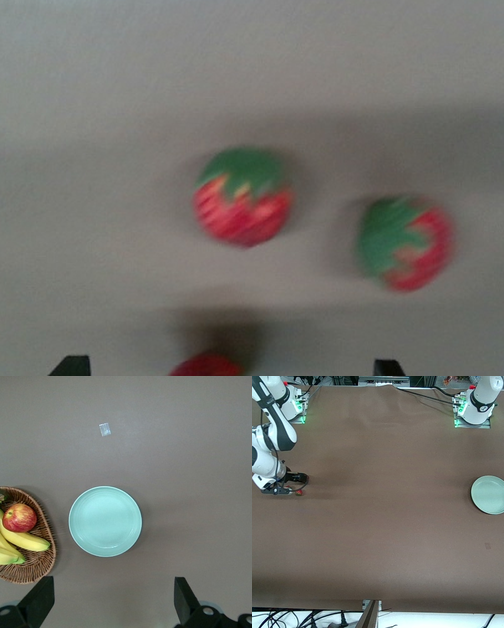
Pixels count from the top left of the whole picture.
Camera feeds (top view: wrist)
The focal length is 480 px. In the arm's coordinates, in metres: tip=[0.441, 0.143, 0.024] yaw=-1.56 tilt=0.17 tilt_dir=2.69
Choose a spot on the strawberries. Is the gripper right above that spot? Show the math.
Strawberries: at (243, 196)
Where the gripper would land: (245, 326)
Error right in the image ≈ 0.004 m
Error up in the image ≈ 0.061 m
Image right, in the arm's axes = (cos(yaw), sin(yaw)) = (cos(-1.56), sin(-1.56)) = (0.011, -1.000)
Image up, in the arm's axes = (-sin(yaw), cos(yaw)) = (1.000, 0.011)
Move = error right · image right + error up · image up = 0.004 · (0.011, -1.000) + 0.061 · (1.000, 0.011) = (0.061, -0.003) m
Target = tip + move = (0.441, 0.143) + (0.061, -0.003) = (0.502, 0.140) m
Distance to move = √(0.061² + (-0.003)²) = 0.061 m
Lined up (within 0.02 m)? 0.061 ≥ 0.02, so no
